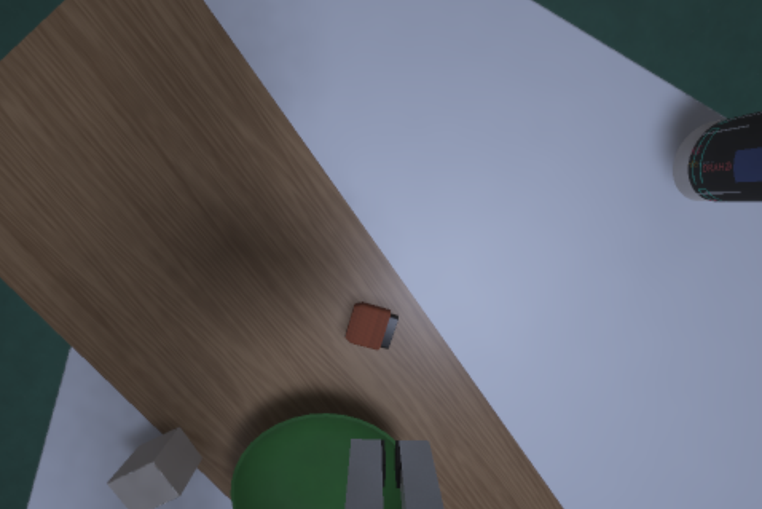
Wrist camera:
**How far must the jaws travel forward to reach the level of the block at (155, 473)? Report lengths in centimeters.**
11.5 cm

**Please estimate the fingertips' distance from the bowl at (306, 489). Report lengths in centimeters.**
24.5 cm

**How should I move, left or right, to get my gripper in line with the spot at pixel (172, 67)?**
left

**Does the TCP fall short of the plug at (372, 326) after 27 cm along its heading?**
no

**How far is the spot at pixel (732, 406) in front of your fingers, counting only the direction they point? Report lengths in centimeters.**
19.0 cm

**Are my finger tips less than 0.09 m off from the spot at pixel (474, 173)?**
no

